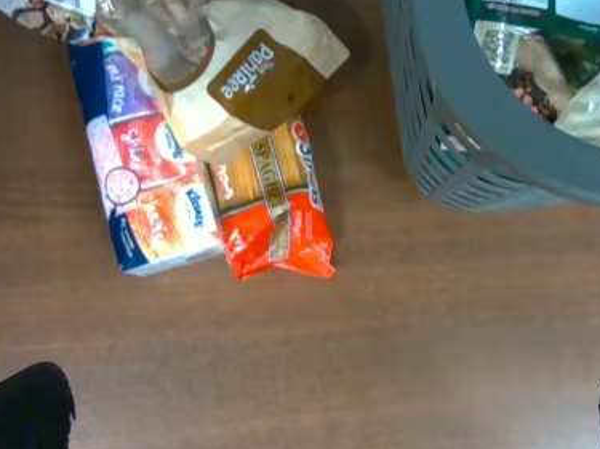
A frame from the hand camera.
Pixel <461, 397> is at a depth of 40.6 centimetres.
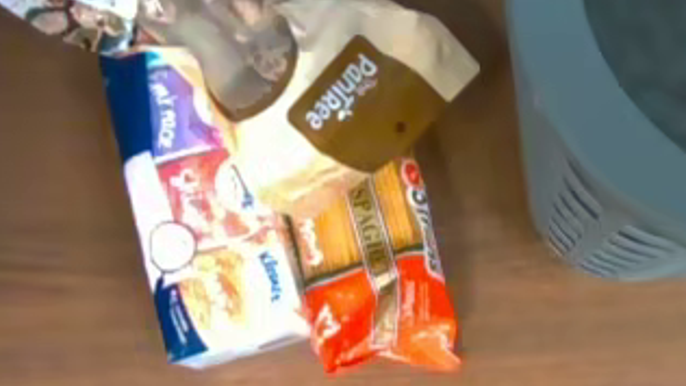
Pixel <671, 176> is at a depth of 16.1 centimetres.
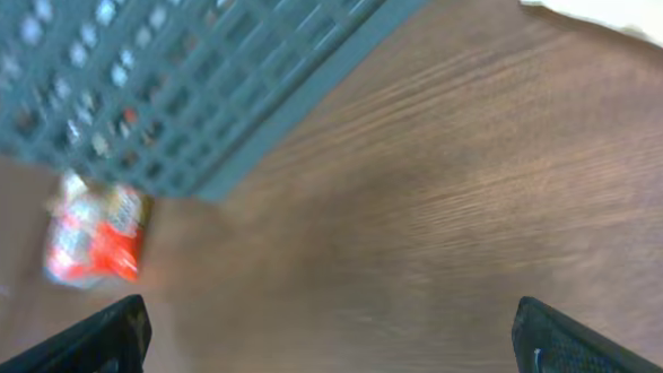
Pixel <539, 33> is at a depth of 21.6 centimetres.
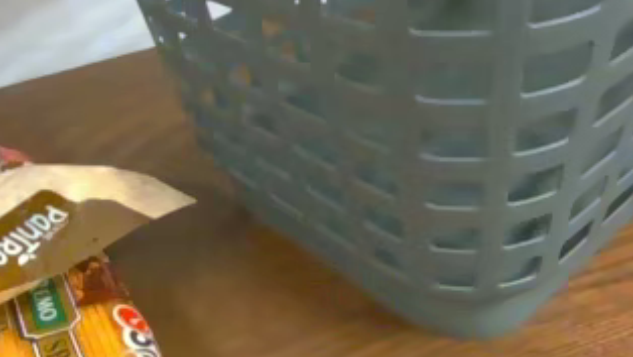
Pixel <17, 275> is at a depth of 27.5 centimetres.
